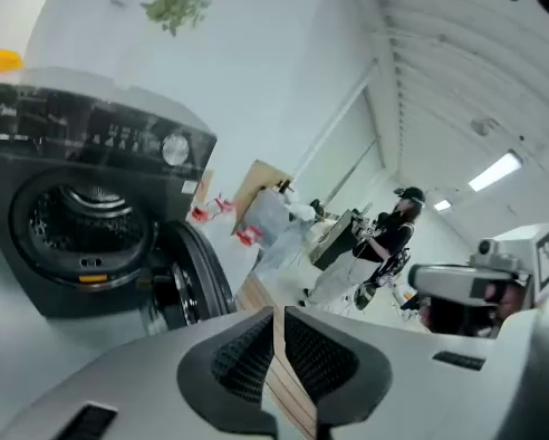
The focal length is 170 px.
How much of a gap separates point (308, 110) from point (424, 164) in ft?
10.97

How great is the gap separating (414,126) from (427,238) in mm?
3293

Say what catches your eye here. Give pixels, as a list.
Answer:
- machine (89,223)
- door (195,275)

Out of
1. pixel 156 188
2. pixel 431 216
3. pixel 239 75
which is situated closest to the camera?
pixel 156 188

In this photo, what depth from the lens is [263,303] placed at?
4.589 ft

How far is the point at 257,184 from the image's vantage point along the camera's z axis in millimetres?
1654

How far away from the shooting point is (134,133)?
267 mm

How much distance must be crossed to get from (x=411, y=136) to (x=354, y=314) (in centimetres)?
334.8

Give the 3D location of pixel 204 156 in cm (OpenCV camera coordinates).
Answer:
(-18.4, -16.8, 41.6)

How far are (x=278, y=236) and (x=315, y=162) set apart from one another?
1399 mm

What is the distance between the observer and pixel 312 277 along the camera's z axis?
237.0 cm

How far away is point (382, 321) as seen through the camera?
2420 millimetres

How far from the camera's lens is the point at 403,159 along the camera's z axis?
3.57 meters

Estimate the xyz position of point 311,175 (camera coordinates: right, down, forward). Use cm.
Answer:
(57.7, -68.9, 253.8)

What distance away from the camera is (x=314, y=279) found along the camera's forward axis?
7.700 ft

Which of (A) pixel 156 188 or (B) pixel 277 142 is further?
(B) pixel 277 142

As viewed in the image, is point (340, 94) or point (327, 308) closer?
point (340, 94)

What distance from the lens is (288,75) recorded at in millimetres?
1054
